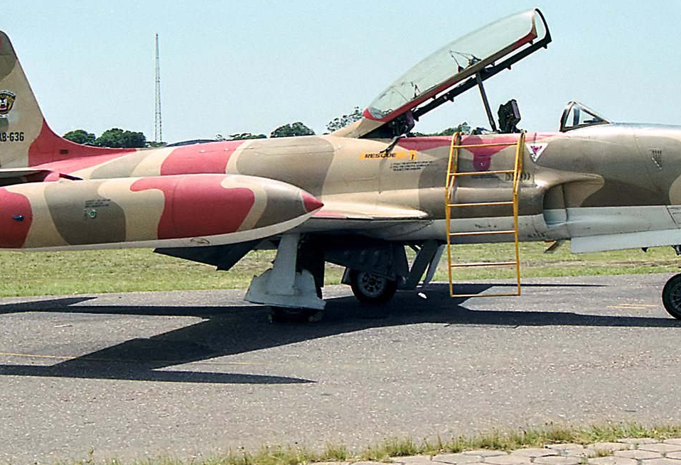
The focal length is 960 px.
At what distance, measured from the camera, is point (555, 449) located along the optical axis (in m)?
6.24

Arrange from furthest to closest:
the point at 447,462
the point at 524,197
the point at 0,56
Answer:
the point at 0,56 > the point at 524,197 > the point at 447,462

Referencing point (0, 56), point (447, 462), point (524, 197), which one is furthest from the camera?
point (0, 56)

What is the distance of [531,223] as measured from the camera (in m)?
13.4

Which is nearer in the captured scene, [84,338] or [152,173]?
[84,338]

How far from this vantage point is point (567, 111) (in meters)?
13.7

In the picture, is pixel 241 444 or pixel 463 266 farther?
pixel 463 266

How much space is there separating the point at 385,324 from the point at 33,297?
24.3 feet

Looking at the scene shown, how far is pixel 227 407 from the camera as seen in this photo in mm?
8292

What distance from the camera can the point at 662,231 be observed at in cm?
1300

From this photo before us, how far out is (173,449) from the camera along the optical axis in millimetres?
6882

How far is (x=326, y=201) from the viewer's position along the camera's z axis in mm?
14327

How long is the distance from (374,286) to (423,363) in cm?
548

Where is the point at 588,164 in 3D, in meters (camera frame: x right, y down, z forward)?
(3.45, -0.95, 13.21)

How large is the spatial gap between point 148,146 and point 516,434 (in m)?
13.6

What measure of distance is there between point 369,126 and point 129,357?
5.44 m

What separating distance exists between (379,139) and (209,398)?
22.1ft

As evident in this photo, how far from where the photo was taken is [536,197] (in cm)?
1324

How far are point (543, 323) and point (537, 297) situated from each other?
9.19ft

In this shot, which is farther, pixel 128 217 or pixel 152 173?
pixel 152 173

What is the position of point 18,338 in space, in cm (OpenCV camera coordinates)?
(-420, 138, 1262)

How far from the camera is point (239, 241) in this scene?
1127 centimetres

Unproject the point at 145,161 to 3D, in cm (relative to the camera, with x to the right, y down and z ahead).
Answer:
(-317, -116, 1556)
